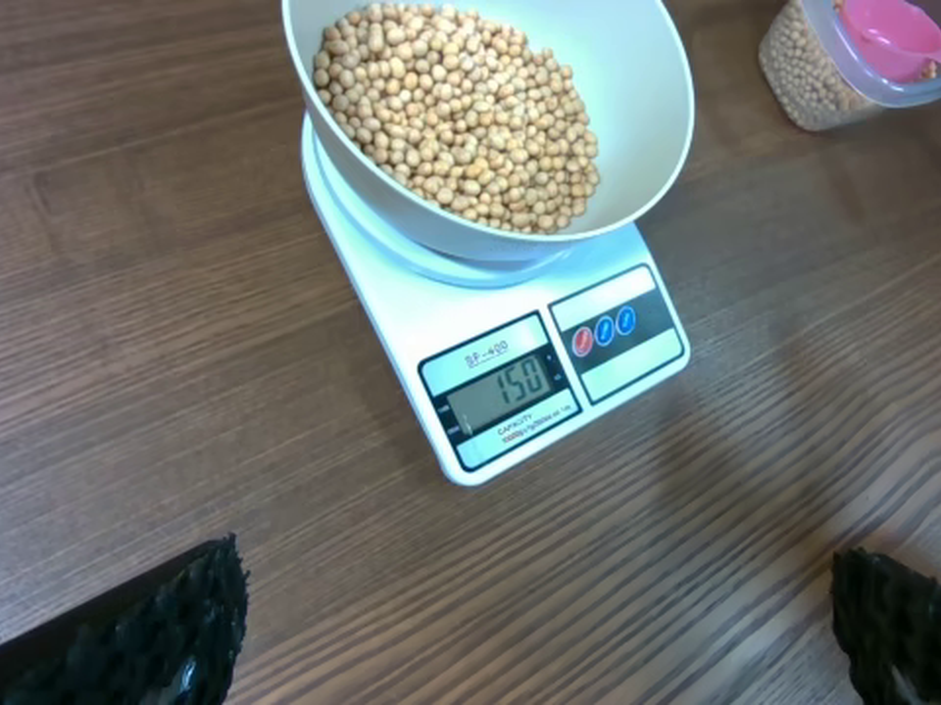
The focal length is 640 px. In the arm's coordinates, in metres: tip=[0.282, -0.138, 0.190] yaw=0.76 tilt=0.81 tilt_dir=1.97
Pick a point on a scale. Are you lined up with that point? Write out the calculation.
Scale: pixel (528, 343)
Spot straight below the gripper: (389, 554)
Offset right in the image ≈ 0.056 m
Offset up in the image ≈ 0.098 m
Image right, in the arm's axes = (cos(yaw), sin(yaw)) = (cos(0.76), sin(0.76)) = (0.725, 0.689)
Image up, in the arm's axes = (-sin(yaw), cos(yaw)) = (-0.689, 0.725)
Move = offset right * image right + offset up * image up = 0.056 * (0.725, 0.689) + 0.098 * (-0.689, 0.725) = (-0.027, 0.110) m
Target = tip + move = (0.282, -0.138) + (-0.027, 0.110) = (0.255, -0.028) m
Length of the move = sqrt((-0.027)^2 + 0.110^2) = 0.113 m
Lined up (within 0.02 m)? 0.113 >= 0.02, so no
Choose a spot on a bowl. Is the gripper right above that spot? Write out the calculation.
Bowl: pixel (612, 38)
Spot straight below the gripper: (389, 554)
Offset right in the image ≈ 0.076 m
Offset up in the image ≈ 0.237 m
Image right, in the arm's axes = (cos(yaw), sin(yaw)) = (cos(0.76), sin(0.76)) = (0.725, 0.689)
Image up, in the arm's axes = (-sin(yaw), cos(yaw)) = (-0.689, 0.725)
Move = offset right * image right + offset up * image up = 0.076 * (0.725, 0.689) + 0.237 * (-0.689, 0.725) = (-0.108, 0.224) m
Target = tip + move = (0.282, -0.138) + (-0.108, 0.224) = (0.174, 0.086) m
Length of the move = sqrt((-0.108)^2 + 0.224^2) = 0.249 m
Lined up (within 0.02 m)? 0.249 >= 0.02, so no
